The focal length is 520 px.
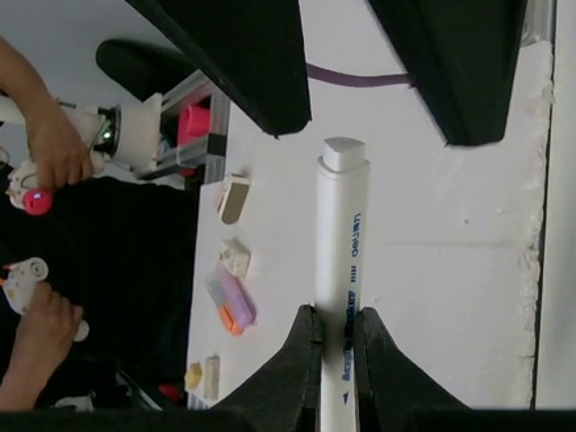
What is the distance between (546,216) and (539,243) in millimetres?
17

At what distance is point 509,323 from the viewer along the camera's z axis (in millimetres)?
301

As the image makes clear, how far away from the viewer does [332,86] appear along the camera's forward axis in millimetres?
515

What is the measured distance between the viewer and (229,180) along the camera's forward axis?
0.663m

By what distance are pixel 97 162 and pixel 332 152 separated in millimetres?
828

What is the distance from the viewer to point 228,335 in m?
0.683

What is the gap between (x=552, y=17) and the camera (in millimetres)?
303

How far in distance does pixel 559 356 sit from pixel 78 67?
1762 mm

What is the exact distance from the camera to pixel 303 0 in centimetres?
58.8

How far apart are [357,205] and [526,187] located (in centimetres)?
21.9

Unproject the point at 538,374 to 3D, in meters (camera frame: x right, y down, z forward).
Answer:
(0.147, 0.094, 0.285)

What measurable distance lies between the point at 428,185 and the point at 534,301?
12.3 cm

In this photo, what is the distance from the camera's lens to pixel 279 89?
4.94 inches

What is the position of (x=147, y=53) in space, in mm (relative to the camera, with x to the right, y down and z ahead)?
(-428, -504, 1690)

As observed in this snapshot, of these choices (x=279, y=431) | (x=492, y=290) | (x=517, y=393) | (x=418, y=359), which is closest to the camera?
(x=279, y=431)

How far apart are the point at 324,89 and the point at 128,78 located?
1.366 meters

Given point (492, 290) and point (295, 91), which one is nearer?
point (295, 91)

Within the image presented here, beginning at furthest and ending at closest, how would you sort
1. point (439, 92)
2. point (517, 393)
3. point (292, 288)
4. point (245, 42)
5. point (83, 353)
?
1. point (83, 353)
2. point (292, 288)
3. point (517, 393)
4. point (245, 42)
5. point (439, 92)

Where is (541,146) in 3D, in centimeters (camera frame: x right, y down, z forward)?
(15.1, -4.2, 29.6)

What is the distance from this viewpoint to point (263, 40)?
11.8 cm

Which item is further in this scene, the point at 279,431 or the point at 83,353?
the point at 83,353

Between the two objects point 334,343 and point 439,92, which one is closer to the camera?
point 439,92

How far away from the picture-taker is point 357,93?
47.4 cm
